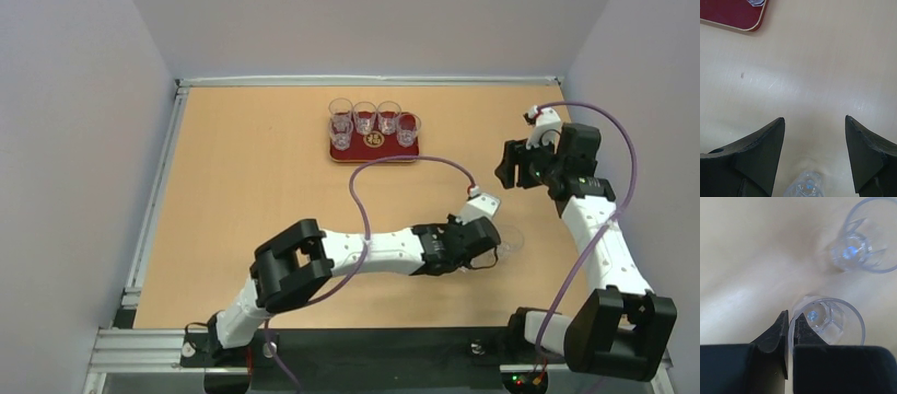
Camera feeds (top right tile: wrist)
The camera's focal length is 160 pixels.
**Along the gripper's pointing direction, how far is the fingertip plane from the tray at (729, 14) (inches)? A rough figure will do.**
~10 inches

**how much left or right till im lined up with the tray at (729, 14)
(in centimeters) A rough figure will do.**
left 18 centimeters

